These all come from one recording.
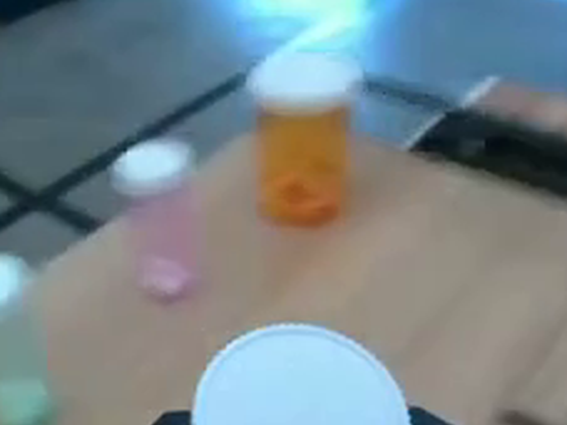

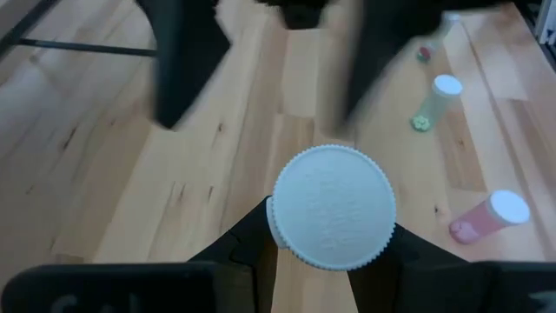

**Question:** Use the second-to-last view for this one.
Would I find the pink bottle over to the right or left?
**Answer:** left

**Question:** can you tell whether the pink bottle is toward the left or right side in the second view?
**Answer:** right

